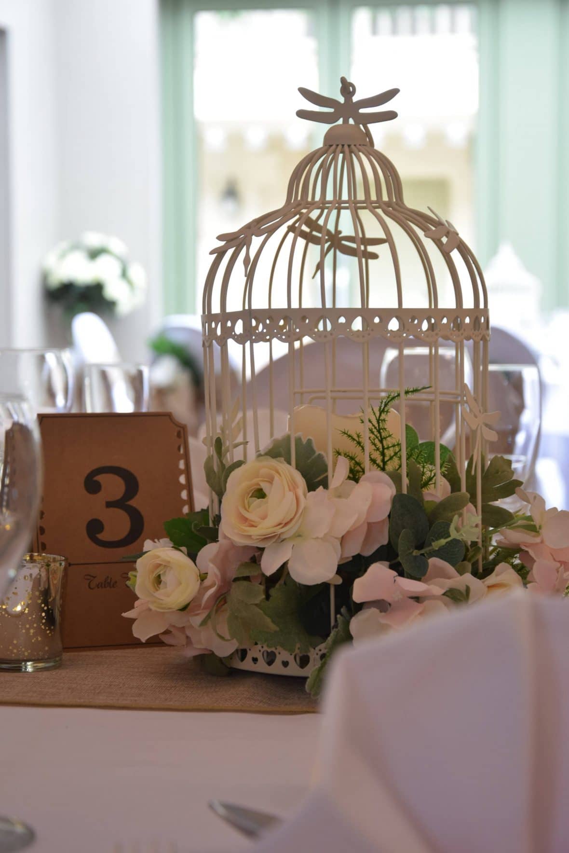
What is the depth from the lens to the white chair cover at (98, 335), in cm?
361.3
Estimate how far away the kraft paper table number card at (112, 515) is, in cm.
146.4
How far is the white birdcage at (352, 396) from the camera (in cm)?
140.7
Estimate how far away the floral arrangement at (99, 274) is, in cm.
733.2
